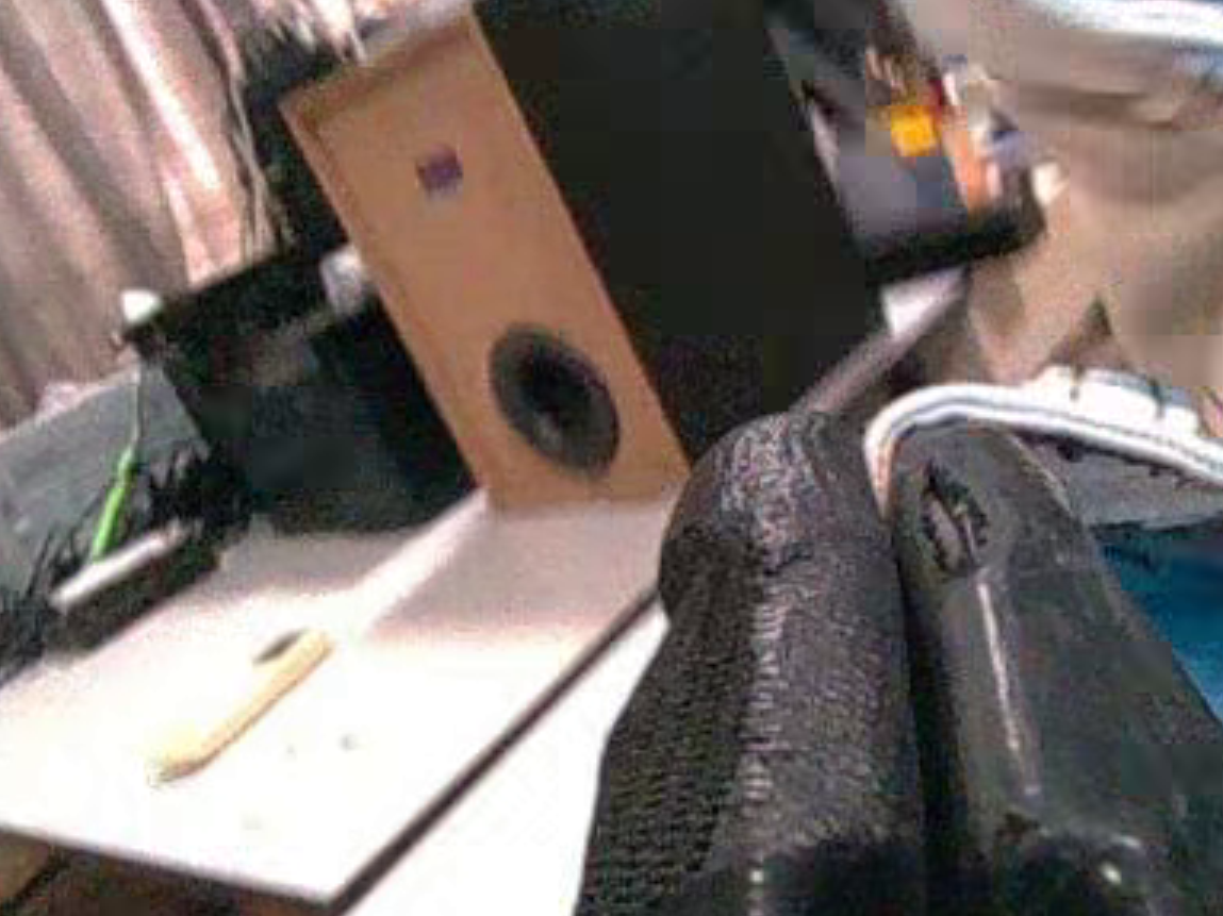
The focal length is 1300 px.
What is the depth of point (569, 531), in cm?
89.4
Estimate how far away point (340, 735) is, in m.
0.747
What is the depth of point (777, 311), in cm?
92.7
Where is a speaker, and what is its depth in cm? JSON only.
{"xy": [566, 164], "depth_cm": 81.5}
